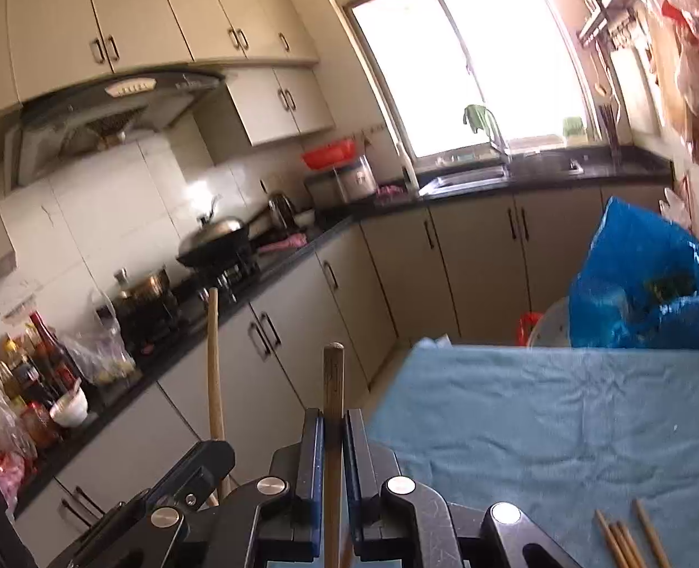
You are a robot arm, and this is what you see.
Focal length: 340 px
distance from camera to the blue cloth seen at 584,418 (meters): 0.31
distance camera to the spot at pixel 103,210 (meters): 1.10
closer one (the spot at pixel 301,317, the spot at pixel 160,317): spot at pixel 160,317
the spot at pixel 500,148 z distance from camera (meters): 1.44
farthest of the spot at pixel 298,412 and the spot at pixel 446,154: spot at pixel 446,154
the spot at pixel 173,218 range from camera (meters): 1.38
